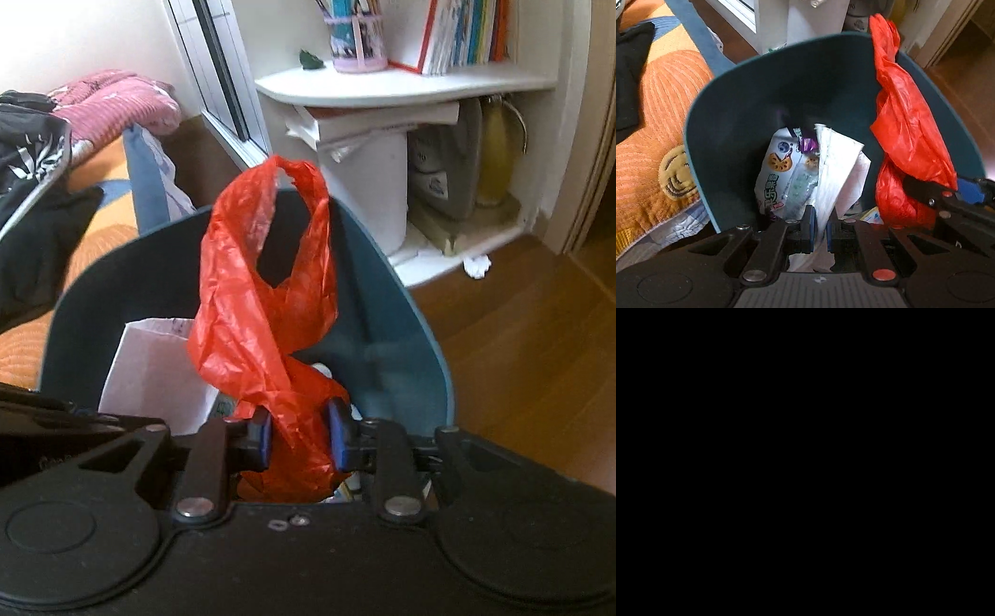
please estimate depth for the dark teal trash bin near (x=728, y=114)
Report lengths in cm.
about 20.6 cm
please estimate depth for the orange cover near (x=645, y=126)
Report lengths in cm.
about 21.4 cm
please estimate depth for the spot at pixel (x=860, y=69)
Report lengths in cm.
about 24.9 cm
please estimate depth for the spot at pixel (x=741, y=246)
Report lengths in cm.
about 7.6 cm
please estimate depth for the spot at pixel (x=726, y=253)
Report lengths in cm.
about 6.8 cm
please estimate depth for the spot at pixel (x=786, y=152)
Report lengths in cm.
about 30.5 cm
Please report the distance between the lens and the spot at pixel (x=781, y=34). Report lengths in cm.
about 69.9 cm
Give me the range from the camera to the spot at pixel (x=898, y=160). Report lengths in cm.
about 13.7 cm
